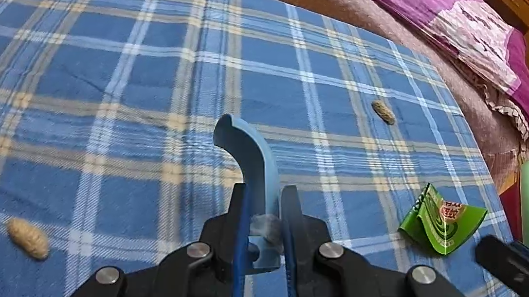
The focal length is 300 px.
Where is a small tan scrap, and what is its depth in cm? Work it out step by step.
Location: (379, 105)
Opposite edges: (374, 100), (394, 123)
Size in pixels = √((394 − 374)² + (123 − 100)²) = 30 px
Real size ≈ 2.8 cm
Depth = focal length × real size / size in pixels = 300 × 2.8 / 30 = 28.0 cm
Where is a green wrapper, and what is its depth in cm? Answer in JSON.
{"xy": [438, 223], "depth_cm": 20.3}
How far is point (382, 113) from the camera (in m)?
0.267
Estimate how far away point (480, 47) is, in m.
0.640
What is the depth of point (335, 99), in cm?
25.9
